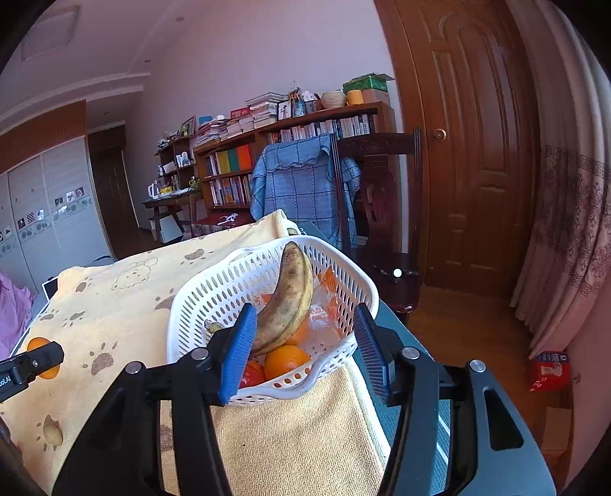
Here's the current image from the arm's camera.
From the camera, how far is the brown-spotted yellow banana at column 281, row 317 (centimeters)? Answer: 16.9 cm
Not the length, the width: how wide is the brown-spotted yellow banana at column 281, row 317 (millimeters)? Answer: 30 mm
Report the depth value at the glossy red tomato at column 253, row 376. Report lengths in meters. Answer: 0.155 m
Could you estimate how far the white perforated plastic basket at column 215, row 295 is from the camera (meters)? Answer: 0.250 m
